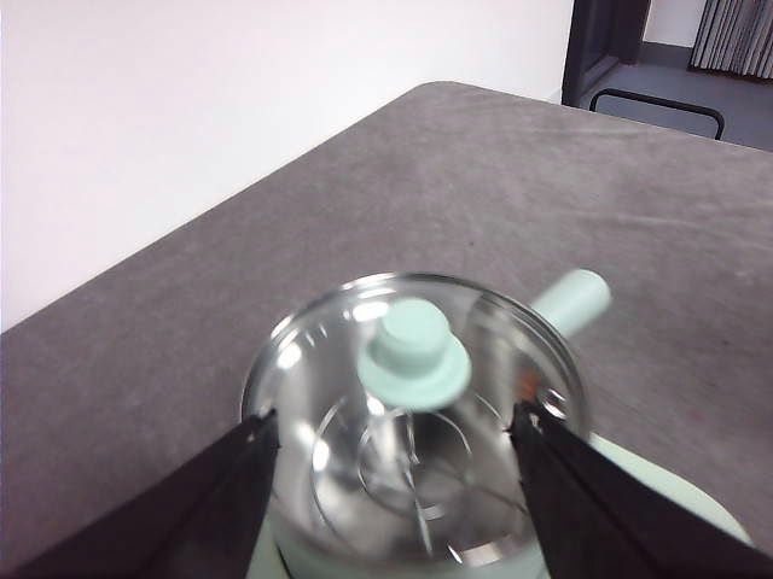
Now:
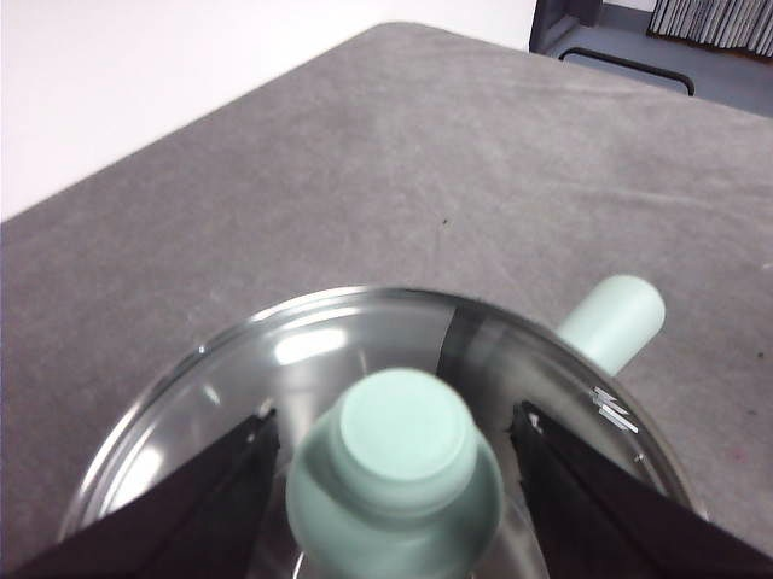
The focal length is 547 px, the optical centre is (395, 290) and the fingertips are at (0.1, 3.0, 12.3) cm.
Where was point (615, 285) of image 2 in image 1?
[574, 275]
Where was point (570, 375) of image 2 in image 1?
[528, 325]
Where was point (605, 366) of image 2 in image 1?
[558, 325]
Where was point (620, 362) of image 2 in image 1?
[571, 325]
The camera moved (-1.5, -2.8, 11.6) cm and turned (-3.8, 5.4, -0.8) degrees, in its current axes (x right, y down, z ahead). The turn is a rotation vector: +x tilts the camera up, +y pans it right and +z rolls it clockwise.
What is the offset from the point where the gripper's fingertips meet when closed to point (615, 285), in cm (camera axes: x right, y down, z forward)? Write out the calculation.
Same point in image 1: (574, 275)
Lens distortion: small
Corrected for the turn = (574, 275) rotated by (3.8, -5.4, 0.8) degrees = (519, 242)
Disparity in x = 519 − 615 = -96 px
Pixels from centre = 519 − 395 = 124 px
Depth = (focal length × move right − pixels from centre × move ahead) / disparity = (547 × (-1.5) − 124 × 11.6) / (-96) = (-820.5 − 1438.4) / (-96) = -2258.9 / (-96) = 23.5 cm
Right of the camera = (x − centre x) × depth / focal length = (615 − 395) × 23.5 / 547 = 9.5 cm
Down from the camera = (y − centre y) × depth / focal length = (285 − 290) × 23.5 / 547 = -0.2 cm
Offset = (right, down, depth) − fingertips = (9.5, -0.2, 23.5) − (0.1, 3.0, 12.3) = (9.4, -3.2, 11.2) cm
Is that point where the fingertips would close? no
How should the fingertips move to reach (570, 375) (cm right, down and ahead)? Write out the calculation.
Same point in image 1: (528, 325)
Lens distortion: small
Corrected for the turn = (528, 325) rotated by (3.8, -5.4, 0.8) degrees = (474, 290)
Disparity in x = 474 − 570 = -96 px
Pixels from centre = 474 − 395 = 79 px
Depth = (focal length × move right − pixels from centre × move ahead) / disparity = (547 × (-1.5) − 79 × 11.6) / (-96) = (-820.5 − 916.4) / (-96) = -1736.9 / (-96) = 18.1 cm
Right of the camera = (x − centre x) × depth / focal length = (570 − 395) × 18.1 / 547 = 5.8 cm
Down from the camera = (y − centre y) × depth / focal length = (375 − 290) × 18.1 / 547 = 2.8 cm
Offset = (right, down, depth) − fingertips = (5.8, 2.8, 18.1) − (0.1, 3.0, 12.3) = (5.7, -0.2, 5.8) cm
Is that point where the fingertips would close? no
